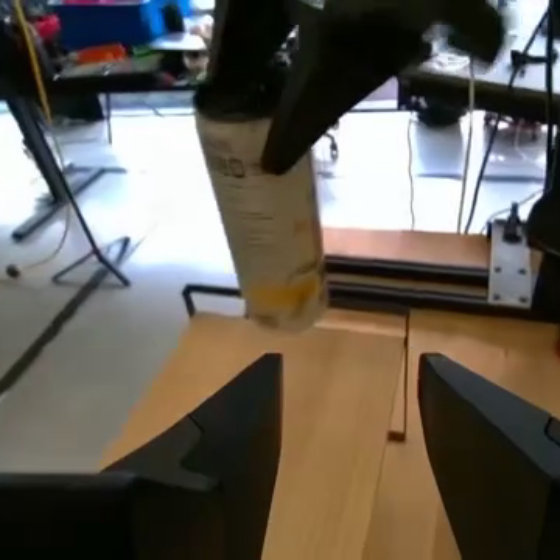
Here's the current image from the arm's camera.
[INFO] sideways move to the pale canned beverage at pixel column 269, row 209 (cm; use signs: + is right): -2.8
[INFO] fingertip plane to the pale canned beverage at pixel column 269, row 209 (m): 0.162
